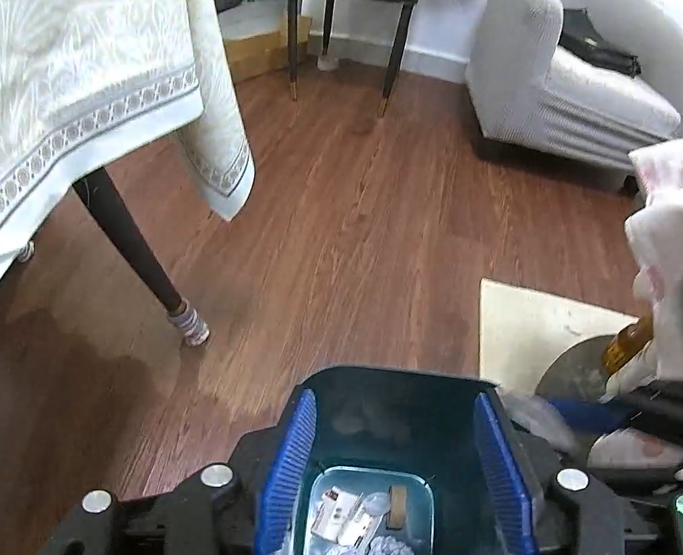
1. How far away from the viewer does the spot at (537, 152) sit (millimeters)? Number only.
1220
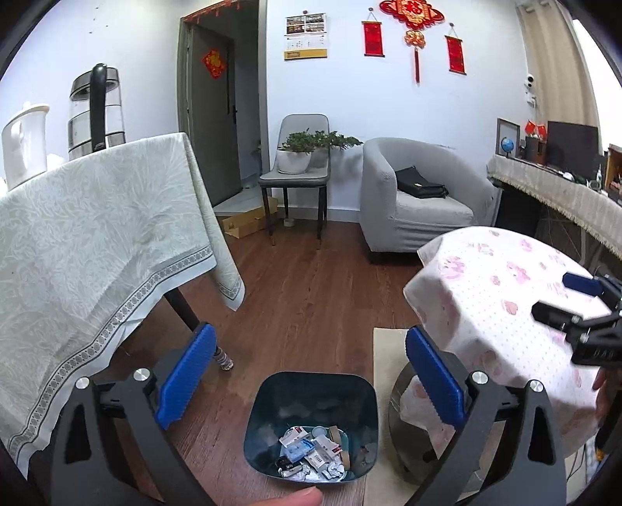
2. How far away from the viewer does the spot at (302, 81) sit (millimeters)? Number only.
1370
